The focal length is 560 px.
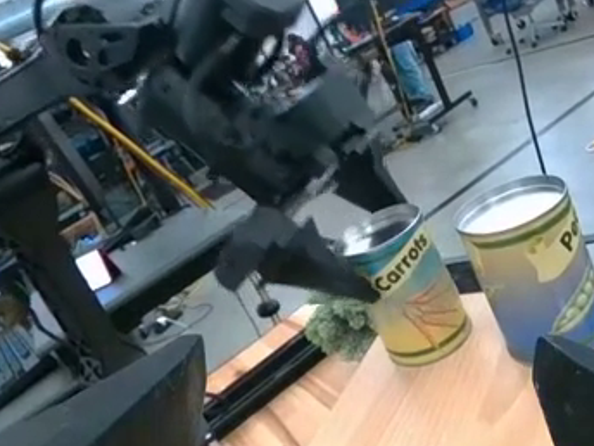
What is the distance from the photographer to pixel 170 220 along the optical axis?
1421mm

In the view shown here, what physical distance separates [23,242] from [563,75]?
4519 mm

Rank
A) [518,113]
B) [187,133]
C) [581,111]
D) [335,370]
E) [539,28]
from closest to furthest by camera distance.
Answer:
[187,133] → [335,370] → [581,111] → [518,113] → [539,28]

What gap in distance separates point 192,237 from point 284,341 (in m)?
0.378

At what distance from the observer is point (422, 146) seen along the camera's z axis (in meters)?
4.465

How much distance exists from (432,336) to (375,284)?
0.187 ft

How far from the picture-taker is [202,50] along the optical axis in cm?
34.7

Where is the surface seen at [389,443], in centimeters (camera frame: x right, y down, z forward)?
(5.8, 13.7, 33.6)

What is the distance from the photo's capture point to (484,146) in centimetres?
374.8

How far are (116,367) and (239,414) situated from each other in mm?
187

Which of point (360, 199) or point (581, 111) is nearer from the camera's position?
point (360, 199)

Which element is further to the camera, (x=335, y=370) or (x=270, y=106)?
(x=335, y=370)

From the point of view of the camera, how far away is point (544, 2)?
539.1cm

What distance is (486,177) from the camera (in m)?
3.283

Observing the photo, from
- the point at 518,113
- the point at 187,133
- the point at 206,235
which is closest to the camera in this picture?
the point at 187,133

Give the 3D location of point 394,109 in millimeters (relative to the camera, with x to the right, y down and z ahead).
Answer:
(797, -910, 4558)

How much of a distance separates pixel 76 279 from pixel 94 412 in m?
0.571

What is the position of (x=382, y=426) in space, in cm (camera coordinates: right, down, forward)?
(5.6, 13.3, 35.4)

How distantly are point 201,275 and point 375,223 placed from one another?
2.307 ft

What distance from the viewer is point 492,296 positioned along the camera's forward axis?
331 millimetres

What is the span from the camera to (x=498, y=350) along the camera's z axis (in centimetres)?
36.5

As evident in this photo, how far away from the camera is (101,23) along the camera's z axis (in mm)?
364

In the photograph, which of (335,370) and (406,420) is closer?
(406,420)
